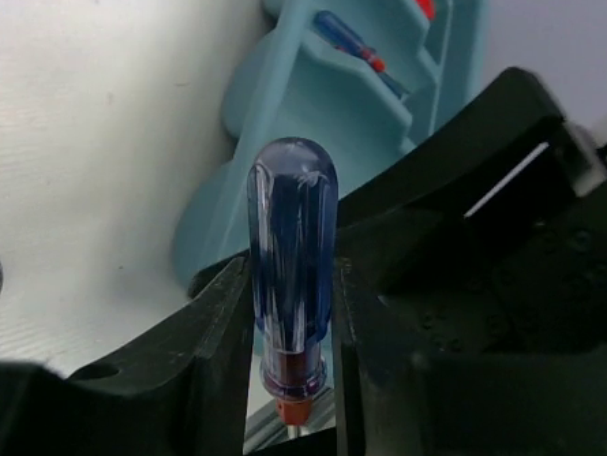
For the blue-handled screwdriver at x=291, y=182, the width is 0.018 m.
